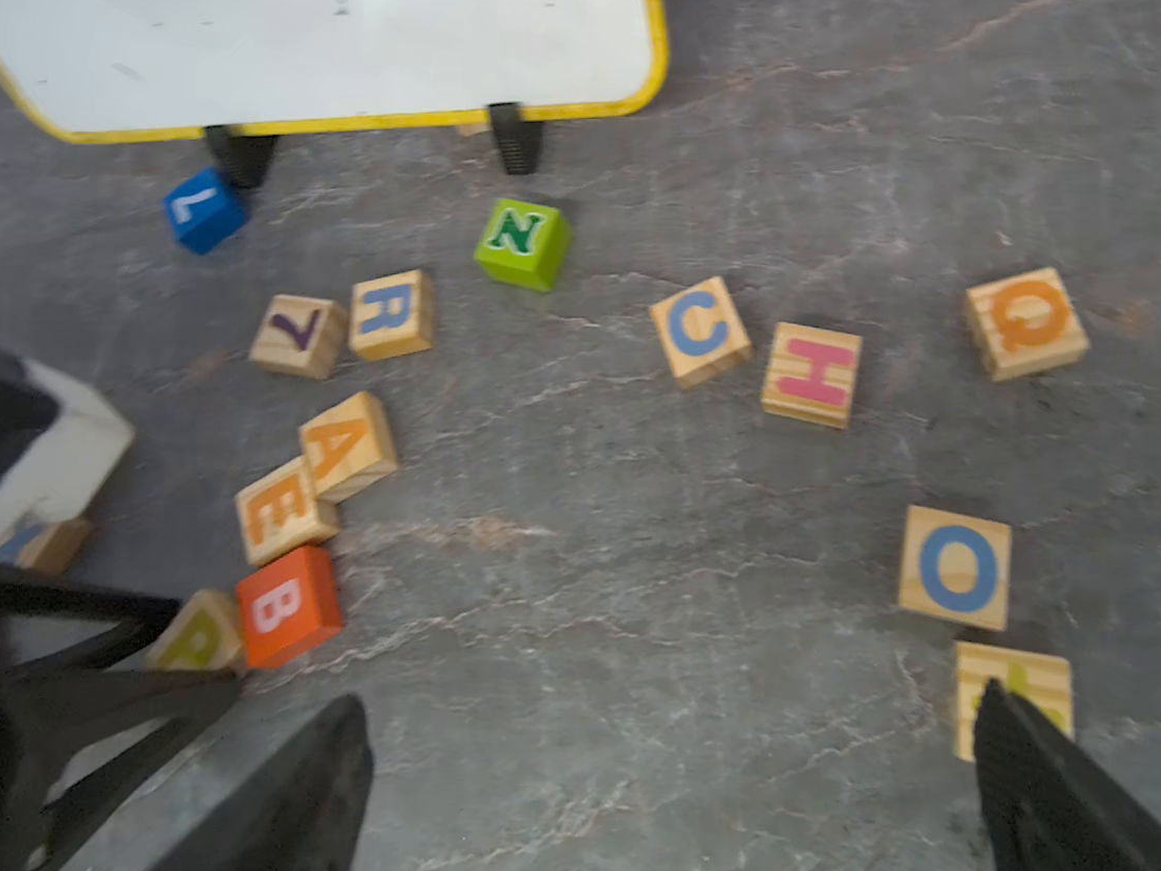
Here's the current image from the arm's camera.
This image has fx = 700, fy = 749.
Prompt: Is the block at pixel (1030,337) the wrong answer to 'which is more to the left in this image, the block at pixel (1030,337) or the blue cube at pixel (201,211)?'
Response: yes

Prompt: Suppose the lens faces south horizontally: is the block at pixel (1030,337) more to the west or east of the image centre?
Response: west

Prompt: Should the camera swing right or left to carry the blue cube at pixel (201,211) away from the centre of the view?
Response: right

